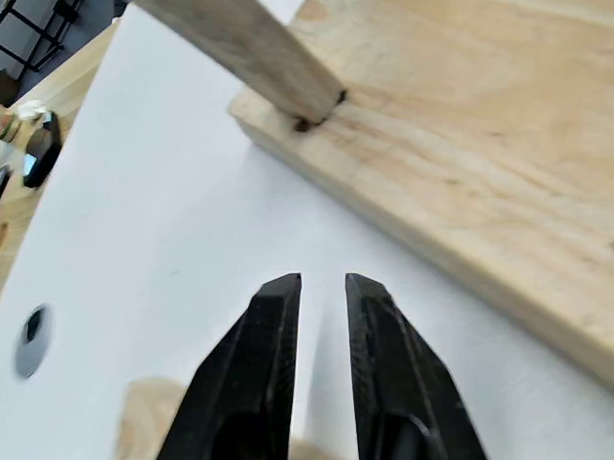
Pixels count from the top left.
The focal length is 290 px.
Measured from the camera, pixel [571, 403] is 8.0 cm away.
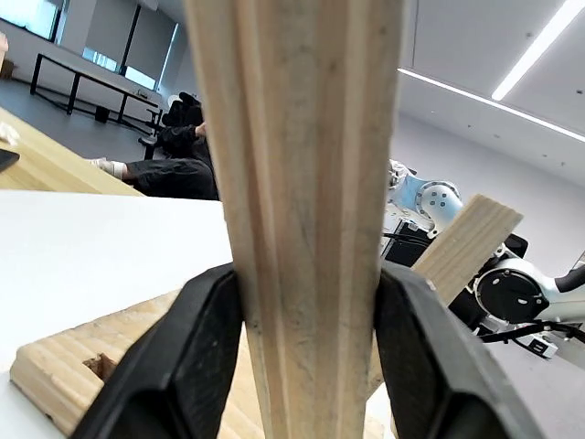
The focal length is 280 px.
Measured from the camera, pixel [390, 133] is 6.3 cm away.
